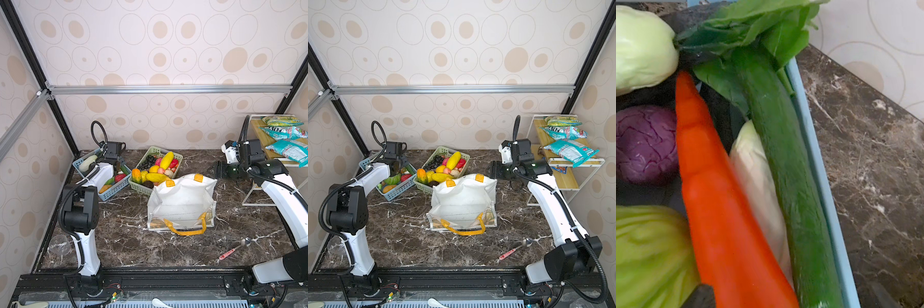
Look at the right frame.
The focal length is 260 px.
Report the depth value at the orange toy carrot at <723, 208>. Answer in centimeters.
14.2
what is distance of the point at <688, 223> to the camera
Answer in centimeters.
15.8
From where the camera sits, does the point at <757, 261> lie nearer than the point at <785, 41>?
yes
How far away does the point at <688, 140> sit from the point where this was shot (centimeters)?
16.5
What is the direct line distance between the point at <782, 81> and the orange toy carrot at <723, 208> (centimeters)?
8.7
